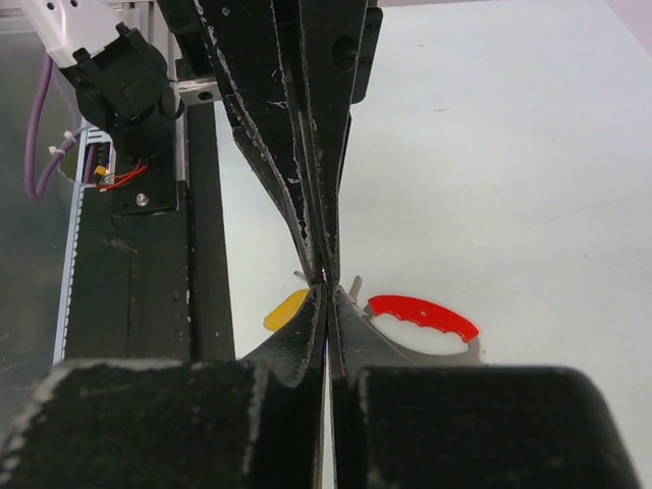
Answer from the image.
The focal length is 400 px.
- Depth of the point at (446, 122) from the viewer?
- 54.8 centimeters.
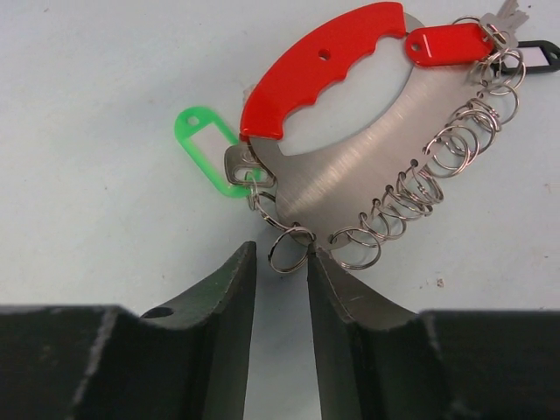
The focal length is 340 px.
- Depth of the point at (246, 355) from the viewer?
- 10.7 centimeters.
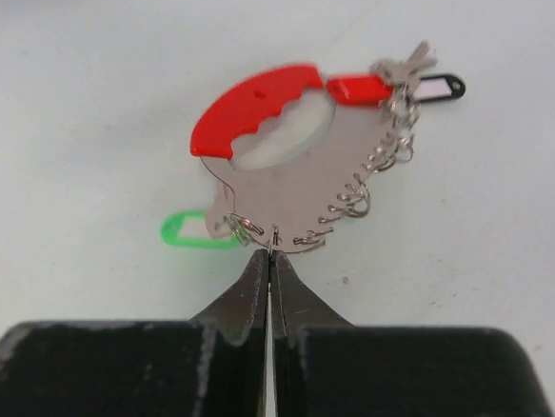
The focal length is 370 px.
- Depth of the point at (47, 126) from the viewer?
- 20.6 centimeters.
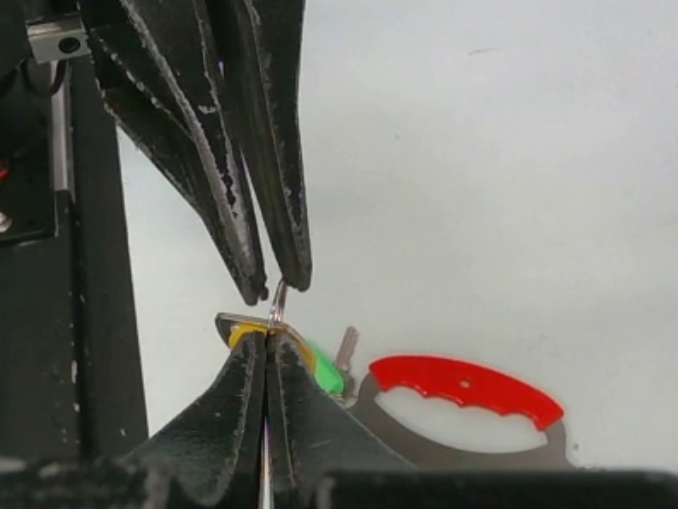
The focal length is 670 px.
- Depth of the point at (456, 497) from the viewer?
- 3.4 centimeters.
